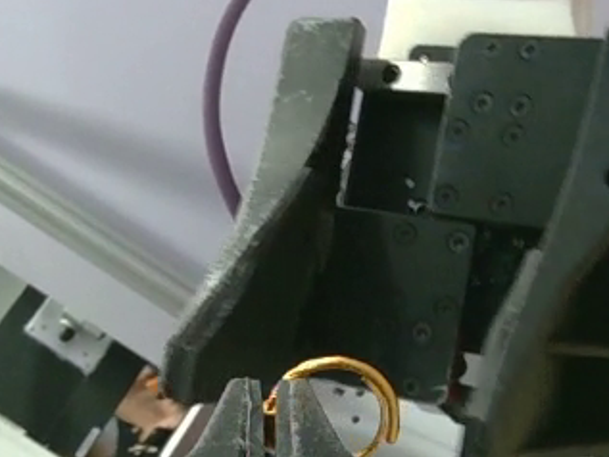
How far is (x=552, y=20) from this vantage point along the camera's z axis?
0.784 ft

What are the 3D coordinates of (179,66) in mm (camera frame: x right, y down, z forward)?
(-115, -147, 779)

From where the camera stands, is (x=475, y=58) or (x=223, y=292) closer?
(x=223, y=292)

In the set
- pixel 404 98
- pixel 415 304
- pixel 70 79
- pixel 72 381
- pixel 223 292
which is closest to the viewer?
pixel 223 292

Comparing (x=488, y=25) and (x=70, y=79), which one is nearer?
(x=488, y=25)

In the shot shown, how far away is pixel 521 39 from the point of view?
226 mm

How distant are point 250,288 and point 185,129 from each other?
2.093ft

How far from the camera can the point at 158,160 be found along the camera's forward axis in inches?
32.66

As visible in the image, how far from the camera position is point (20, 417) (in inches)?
48.49

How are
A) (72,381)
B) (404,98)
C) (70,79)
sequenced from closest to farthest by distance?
(404,98) < (70,79) < (72,381)

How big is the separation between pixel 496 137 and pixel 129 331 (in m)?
0.81

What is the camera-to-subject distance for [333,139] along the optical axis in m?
0.22

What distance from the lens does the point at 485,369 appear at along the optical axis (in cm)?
15.3

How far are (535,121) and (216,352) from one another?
107 mm

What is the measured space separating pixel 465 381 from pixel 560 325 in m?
0.05

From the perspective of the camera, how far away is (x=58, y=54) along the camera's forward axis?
2.667ft

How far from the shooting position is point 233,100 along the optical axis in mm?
772

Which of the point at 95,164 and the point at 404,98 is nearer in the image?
the point at 404,98

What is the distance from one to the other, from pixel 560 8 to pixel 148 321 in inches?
30.73

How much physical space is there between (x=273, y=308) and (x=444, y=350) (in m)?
0.05

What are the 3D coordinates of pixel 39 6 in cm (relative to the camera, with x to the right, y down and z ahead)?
(-24.9, -20.6, 79.5)

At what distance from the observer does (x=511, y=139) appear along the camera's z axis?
224 millimetres

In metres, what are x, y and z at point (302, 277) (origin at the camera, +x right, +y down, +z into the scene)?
(-0.001, 0.013, 0.211)
